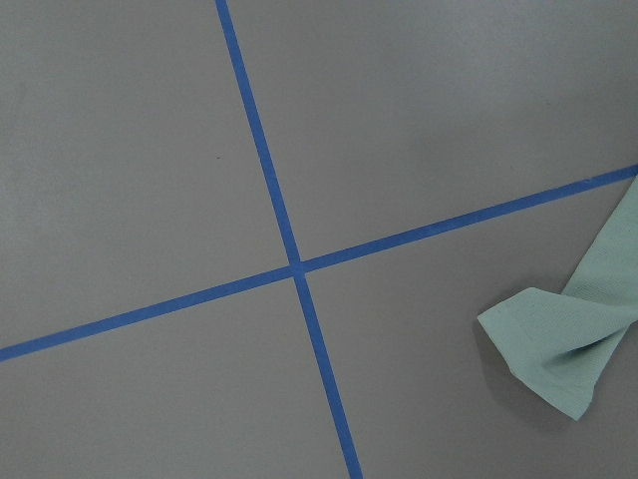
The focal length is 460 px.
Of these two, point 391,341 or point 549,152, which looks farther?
point 549,152

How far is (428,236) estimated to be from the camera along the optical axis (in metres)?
0.396

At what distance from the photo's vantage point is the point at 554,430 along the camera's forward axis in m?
0.373

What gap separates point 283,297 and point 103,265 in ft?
0.507

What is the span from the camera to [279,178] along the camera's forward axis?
1.321 ft

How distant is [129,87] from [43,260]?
0.168 meters

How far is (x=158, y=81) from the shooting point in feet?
1.362

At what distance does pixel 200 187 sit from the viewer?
1.316 feet

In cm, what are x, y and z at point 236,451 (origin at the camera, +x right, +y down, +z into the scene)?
(-6.6, 16.7, 36.9)

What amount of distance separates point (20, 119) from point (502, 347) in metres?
0.455

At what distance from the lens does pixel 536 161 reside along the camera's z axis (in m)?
0.406

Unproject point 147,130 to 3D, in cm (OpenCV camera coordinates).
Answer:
(-15.2, -9.9, 40.8)

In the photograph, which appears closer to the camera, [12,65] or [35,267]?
[35,267]

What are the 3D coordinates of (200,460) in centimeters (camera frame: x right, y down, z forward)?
(-9.4, 17.3, 36.8)

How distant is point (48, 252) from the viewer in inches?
15.42

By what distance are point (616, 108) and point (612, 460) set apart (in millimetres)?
301

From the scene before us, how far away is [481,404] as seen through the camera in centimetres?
37.6

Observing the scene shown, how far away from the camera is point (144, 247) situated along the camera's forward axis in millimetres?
393

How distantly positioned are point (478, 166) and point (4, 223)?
411 mm

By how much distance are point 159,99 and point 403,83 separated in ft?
0.714
